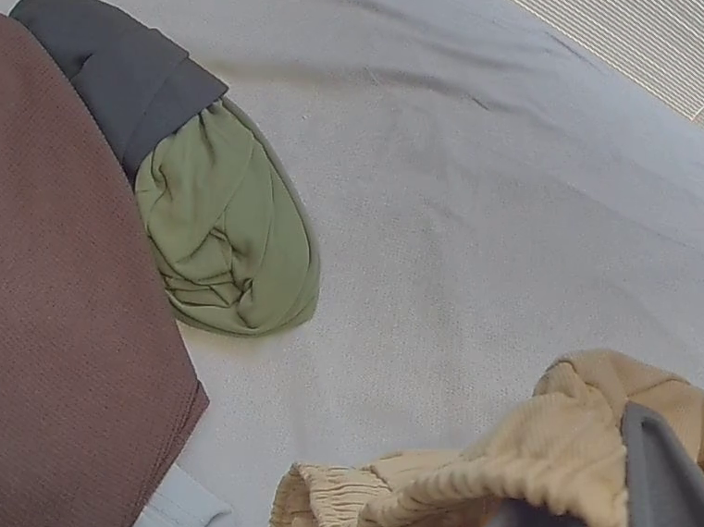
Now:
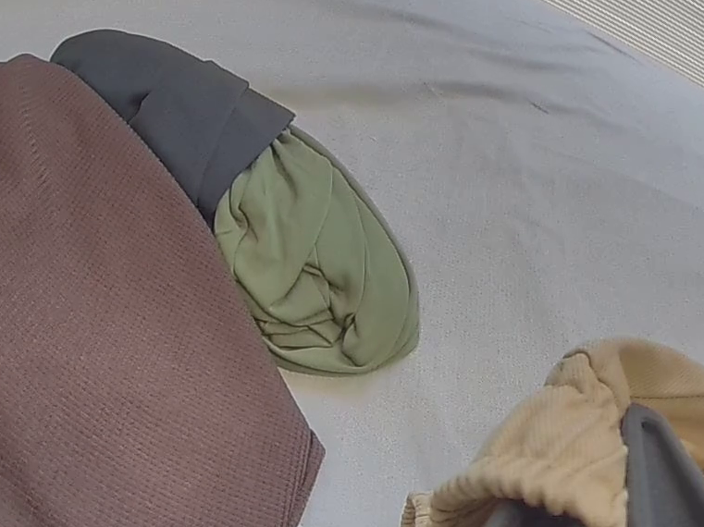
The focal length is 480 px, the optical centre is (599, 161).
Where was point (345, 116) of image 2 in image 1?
[280, 93]
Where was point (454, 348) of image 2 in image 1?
[348, 323]
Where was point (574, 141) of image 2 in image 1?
[509, 140]
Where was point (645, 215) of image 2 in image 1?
[568, 219]
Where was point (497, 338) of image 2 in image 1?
[391, 319]
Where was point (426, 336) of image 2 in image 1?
[323, 308]
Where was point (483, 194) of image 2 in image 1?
[404, 182]
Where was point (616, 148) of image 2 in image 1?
[553, 150]
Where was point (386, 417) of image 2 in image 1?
[271, 378]
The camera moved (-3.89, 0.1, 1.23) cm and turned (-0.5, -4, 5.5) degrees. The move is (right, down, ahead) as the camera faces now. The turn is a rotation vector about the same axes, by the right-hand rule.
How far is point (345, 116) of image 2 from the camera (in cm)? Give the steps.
Match in image 1: (280, 93)
Lens distortion: too large to triangulate
Depth ≈ 35.1 cm
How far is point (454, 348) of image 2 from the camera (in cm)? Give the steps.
Match in image 1: (348, 323)
Lens distortion: too large to triangulate
Depth ≈ 25.5 cm
